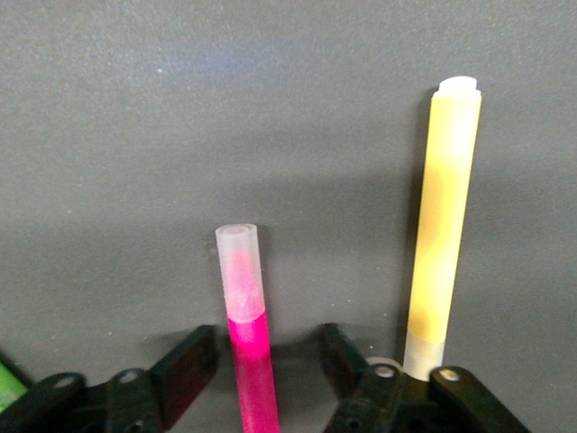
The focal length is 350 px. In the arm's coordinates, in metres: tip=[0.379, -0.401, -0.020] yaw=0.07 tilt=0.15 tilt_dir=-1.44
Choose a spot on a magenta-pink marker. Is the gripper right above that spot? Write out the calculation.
Magenta-pink marker: pixel (245, 335)
Spot straight below the gripper: (269, 352)
Error right in the image ~ -0.007 m
Error up in the image ~ 0.024 m
Image right, in the arm's axes = (cos(yaw), sin(yaw)) = (cos(0.07), sin(0.07)) = (0.998, 0.070)
Image up, in the arm's axes = (-sin(yaw), cos(yaw)) = (-0.070, 0.998)
Move = error right * image right + error up * image up = -0.007 * (0.998, 0.070) + 0.024 * (-0.070, 0.998) = (-0.009, 0.023) m
Goal = tip + move = (0.379, -0.401) + (-0.009, 0.023) = (0.370, -0.378) m
Distance to move = sqrt((-0.009)**2 + 0.023**2) = 0.025 m
Lined up (within 0.02 m)? 0.025 >= 0.02, so no
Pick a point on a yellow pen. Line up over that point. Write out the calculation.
Yellow pen: pixel (444, 226)
Spot straight below the gripper: (269, 352)
Error right in the image ~ 0.067 m
Error up in the image ~ 0.066 m
Image right, in the arm's axes = (cos(yaw), sin(yaw)) = (cos(0.07), sin(0.07)) = (0.998, 0.070)
Image up, in the arm's axes = (-sin(yaw), cos(yaw)) = (-0.070, 0.998)
Move = error right * image right + error up * image up = 0.067 * (0.998, 0.070) + 0.066 * (-0.070, 0.998) = (0.062, 0.071) m
Goal = tip + move = (0.379, -0.401) + (0.062, 0.071) = (0.441, -0.330) m
Distance to move = sqrt(0.062**2 + 0.071**2) = 0.094 m
Lined up before the move (within 0.02 m)? 0.094 >= 0.02, so no
